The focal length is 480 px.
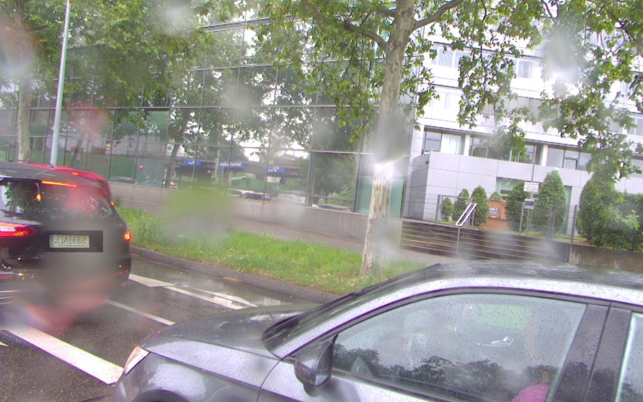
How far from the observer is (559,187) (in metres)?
19.5

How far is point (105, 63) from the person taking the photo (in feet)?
56.9

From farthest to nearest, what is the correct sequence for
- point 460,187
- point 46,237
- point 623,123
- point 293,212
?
1. point 460,187
2. point 293,212
3. point 623,123
4. point 46,237

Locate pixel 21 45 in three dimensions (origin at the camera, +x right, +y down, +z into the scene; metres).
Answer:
(-9.85, -4.93, 16.59)

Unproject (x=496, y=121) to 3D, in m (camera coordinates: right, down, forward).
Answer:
(4.46, -1.93, 12.06)

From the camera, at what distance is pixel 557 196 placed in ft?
63.8

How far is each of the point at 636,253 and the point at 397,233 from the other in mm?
8264

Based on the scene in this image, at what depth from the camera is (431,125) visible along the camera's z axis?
142 feet

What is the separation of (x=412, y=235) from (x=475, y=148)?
107ft

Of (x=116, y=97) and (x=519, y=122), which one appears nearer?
(x=519, y=122)

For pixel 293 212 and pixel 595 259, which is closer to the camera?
pixel 595 259

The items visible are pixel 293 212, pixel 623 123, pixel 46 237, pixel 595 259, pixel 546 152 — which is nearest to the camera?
pixel 46 237

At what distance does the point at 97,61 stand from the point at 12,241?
46.6ft

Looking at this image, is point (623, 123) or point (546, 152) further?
point (546, 152)

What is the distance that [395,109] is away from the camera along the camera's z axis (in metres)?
9.75

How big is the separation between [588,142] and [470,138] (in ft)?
119

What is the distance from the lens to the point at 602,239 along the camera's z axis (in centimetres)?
1539

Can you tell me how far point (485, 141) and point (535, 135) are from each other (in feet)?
14.7

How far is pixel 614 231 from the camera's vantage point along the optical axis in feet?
49.8

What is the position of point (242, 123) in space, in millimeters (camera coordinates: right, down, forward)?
(-5115, -4836, 31907)

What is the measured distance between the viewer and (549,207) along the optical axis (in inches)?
763

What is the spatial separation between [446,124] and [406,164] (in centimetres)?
2604

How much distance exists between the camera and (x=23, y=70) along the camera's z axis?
16.5 meters
